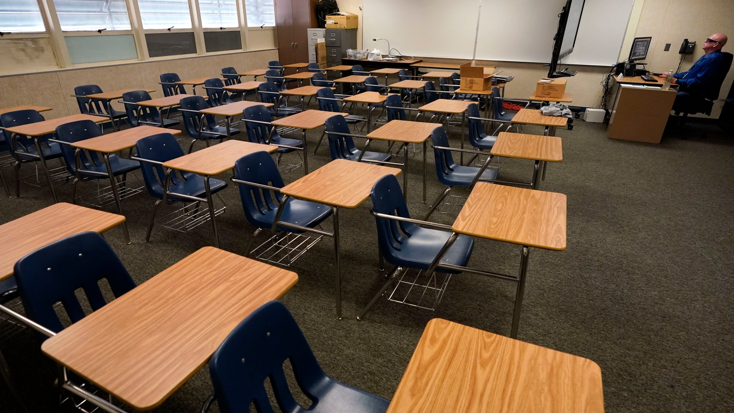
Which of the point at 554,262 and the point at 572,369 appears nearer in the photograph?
the point at 572,369

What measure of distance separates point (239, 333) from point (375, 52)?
29.6ft

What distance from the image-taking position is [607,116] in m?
7.39

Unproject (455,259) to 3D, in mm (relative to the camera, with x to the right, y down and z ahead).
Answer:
(499, 299, 2209)

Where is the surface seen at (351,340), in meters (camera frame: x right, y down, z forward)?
(-0.09, 0.80, 2.30)

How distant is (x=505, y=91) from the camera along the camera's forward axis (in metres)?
9.00

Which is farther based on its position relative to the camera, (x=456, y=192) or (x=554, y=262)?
(x=456, y=192)

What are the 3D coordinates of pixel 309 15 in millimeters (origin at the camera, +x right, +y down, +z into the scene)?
(-1410, -4674, 9613)

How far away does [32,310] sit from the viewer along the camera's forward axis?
1.44 metres

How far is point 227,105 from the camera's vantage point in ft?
16.5

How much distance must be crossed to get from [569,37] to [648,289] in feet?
17.8

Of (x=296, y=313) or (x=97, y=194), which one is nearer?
(x=296, y=313)

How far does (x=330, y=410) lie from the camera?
135cm

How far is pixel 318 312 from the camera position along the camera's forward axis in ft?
8.29

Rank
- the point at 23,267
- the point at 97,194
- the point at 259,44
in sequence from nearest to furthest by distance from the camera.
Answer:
the point at 23,267 < the point at 97,194 < the point at 259,44

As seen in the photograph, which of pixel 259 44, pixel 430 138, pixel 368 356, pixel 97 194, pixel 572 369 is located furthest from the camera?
pixel 259 44

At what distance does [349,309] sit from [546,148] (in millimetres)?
2055

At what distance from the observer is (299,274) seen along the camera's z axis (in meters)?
2.90

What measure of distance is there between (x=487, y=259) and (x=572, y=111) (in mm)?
6524

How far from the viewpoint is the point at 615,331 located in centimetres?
240

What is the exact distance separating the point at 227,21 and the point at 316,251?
26.4ft

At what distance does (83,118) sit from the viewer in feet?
13.6

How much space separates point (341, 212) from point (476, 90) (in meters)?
3.62
